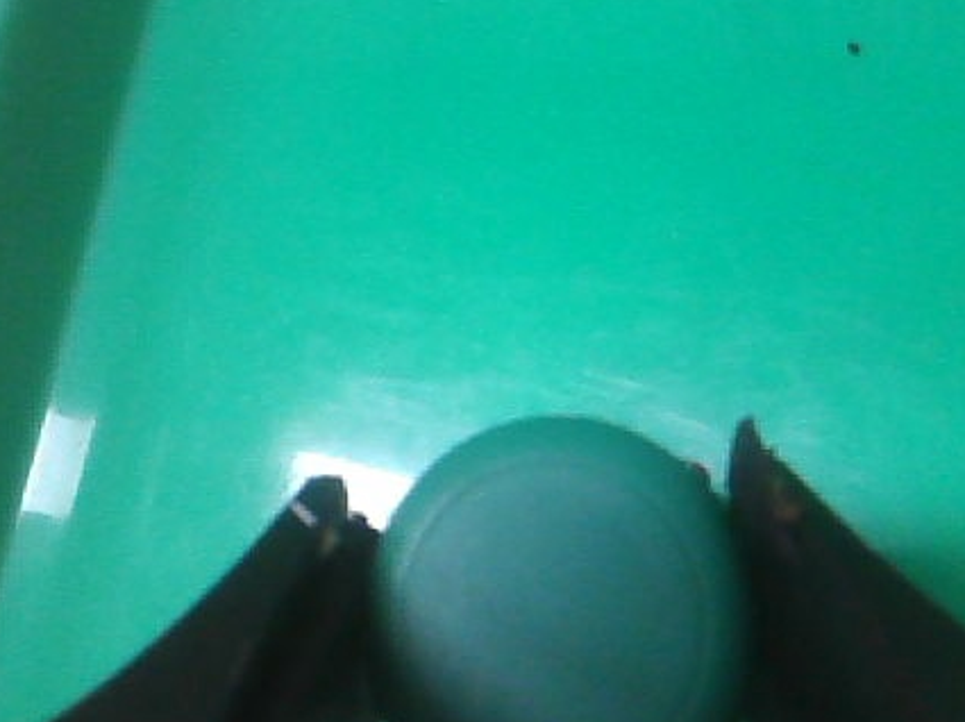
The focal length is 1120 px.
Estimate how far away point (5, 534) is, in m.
0.206
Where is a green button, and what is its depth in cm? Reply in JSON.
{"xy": [561, 605], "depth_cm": 8.8}
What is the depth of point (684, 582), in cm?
8.9
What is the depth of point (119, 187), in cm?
22.7
